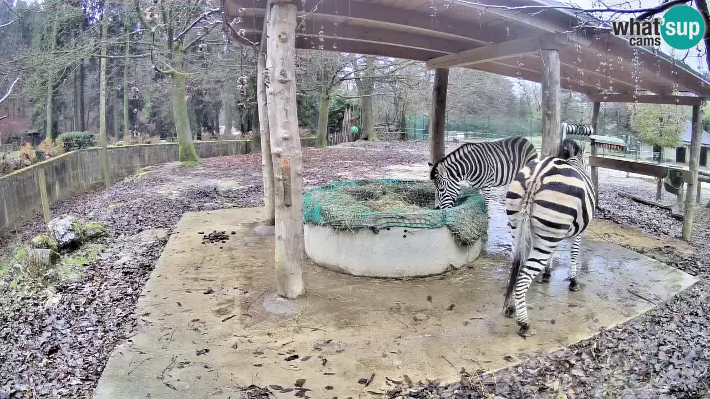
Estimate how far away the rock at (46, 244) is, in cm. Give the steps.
Edge pixels: (31, 240), (57, 245)
Physical size ≈ 38.3 cm
Size in the image = √((57 − 31)² + (245 − 240)²) = 26 px
Focal length ≈ 470 px
Depth = focal length × physical size / size in the image = 470 × 38.3 / 26 = 692.3 cm
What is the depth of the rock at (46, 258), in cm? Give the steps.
Edge pixels: (33, 249), (57, 262)
Physical size ≈ 35.5 cm
Size in the image = √((57 − 33)² + (262 − 249)²) = 27 px
Depth = focal length × physical size / size in the image = 470 × 35.5 / 27 = 618.0 cm
